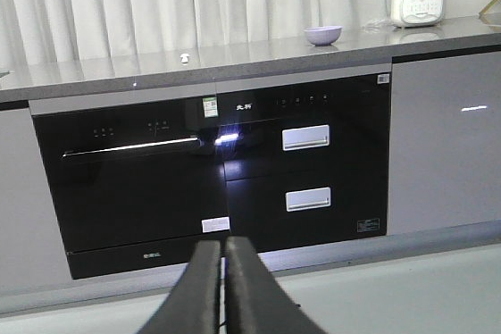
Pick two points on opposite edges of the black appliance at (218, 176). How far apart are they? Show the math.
Actual size ≈ 116.3 cm
Opposite edges: (53, 197), (387, 155)
Apparent size = √((387 - 53)² + (197 - 155)²) = 337 px
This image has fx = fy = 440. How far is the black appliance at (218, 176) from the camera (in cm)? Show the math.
Depth = focal length · actual size / apparent size = 440 · 116.3 / 337 = 151.8 cm
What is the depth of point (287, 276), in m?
1.680
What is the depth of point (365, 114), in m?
1.518
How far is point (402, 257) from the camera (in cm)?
173.9
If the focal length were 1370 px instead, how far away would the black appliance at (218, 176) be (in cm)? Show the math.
Depth = focal length · actual size / apparent size = 1370 · 116.3 / 337 = 472.8 cm
